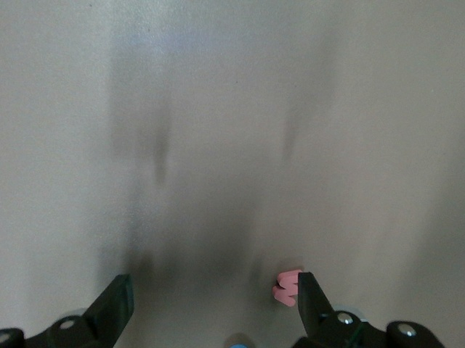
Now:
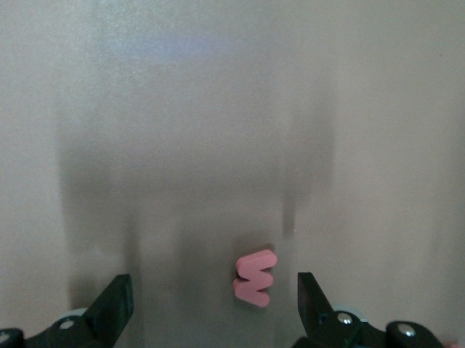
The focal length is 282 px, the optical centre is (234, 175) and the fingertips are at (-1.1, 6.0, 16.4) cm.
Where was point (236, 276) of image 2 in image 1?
[276, 284]
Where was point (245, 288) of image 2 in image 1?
[281, 293]
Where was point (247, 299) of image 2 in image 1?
[281, 301]
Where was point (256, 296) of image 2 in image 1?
[287, 300]
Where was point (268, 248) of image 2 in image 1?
[299, 268]
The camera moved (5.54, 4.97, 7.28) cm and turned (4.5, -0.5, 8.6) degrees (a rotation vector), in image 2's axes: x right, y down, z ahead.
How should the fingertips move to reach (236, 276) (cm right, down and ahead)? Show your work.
Same point in image 1: (276, 284)
Lens distortion: small
With the camera's turn undone = (276, 284) rotated by (-4.5, 0.5, -8.6) degrees = (298, 302)
Shift in x = 298 − 236 = 62 px
Pixels from centre = 298 − 234 = 64 px
Depth = (focal length × move right − pixels from centre × move ahead) ÷ shift = (282 × 5.54 − 64 × 7.28) ÷ 62 = (1562.28 − 465.92) ÷ 62 = 1096.36 ÷ 62 = 17.7 cm
Right of the camera = (x − centre x) × depth ÷ focal length = (236 − 234) × 17.7 ÷ 282 = 0.1 cm
Down from the camera = (y − centre y) × depth ÷ focal length = (276 − 175) × 17.7 ÷ 282 = 6.3 cm
From the fingertips = (right, down, depth) − fingertips = (0.1, 6.3, 17.7) − (-1.1, 6.0, 16.4) = (1.2, 0.3, 1.3) cm
Between the fingers? maybe
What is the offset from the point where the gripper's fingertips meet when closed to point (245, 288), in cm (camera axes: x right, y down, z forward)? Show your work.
Same point in image 1: (281, 293)
Lens distortion: small
With the camera's turn undone = (281, 293) rotated by (-4.5, 0.5, -8.6) degrees = (305, 311)
Shift in x = 305 − 245 = 60 px
Pixels from centre = 305 − 234 = 71 px
Depth = (focal length × move right − pixels from centre × move ahead) ÷ shift = (282 × 5.54 − 71 × 7.28) ÷ 60 = (1562.28 − 516.88) ÷ 60 = 1045.4 ÷ 60 = 17.4 cm
Right of the camera = (x − centre x) × depth ÷ focal length = (245 − 234) × 17.4 ÷ 282 = 0.7 cm
Down from the camera = (y − centre y) × depth ÷ focal length = (288 − 175) × 17.4 ÷ 282 = 7.0 cm
From the fingertips = (right, down, depth) − fingertips = (0.7, 7.0, 17.4) − (-1.1, 6.0, 16.4) = (1.8, 1.0, 1.0) cm
Between the fingers? maybe
